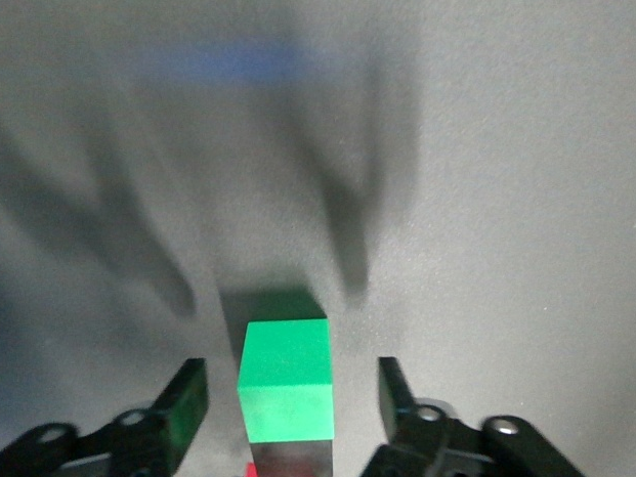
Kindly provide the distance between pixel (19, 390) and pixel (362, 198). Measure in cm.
18.6
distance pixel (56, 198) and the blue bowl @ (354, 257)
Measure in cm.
No blue bowl in this image
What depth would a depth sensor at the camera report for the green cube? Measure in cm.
14.0
